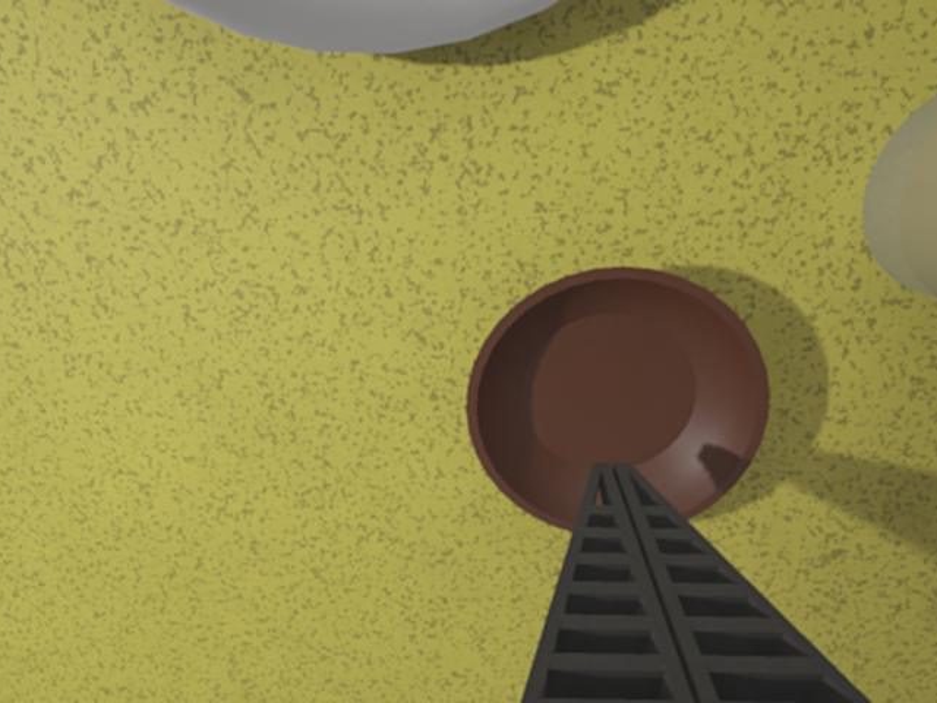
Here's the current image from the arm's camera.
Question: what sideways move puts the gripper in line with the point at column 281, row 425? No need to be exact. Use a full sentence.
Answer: With respect to the gripper tips, the lateral displacement of the point at column 281, row 425 is 10cm to the left.

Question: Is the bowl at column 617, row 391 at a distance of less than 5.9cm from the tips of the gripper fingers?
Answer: yes

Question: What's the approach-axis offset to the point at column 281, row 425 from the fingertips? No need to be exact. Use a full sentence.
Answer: The approach-axis offset between the TCP and the point at column 281, row 425 is 4cm.

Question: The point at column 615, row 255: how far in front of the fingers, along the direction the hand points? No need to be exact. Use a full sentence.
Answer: The axial distance from the jaws to the point at column 615, row 255 is 4cm.

